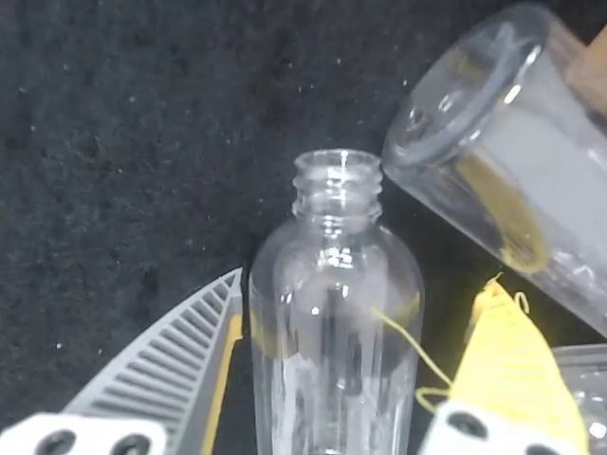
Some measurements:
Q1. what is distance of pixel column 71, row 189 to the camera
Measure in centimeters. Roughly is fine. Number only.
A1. 12

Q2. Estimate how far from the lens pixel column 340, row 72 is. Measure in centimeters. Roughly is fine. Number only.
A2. 11

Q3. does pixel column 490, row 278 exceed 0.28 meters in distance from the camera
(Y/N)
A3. N

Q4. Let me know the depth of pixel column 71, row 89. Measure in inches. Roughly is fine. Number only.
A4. 4

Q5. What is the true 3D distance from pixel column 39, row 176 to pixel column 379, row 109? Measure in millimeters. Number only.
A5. 91

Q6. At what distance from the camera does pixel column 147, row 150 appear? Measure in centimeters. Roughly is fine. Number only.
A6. 11

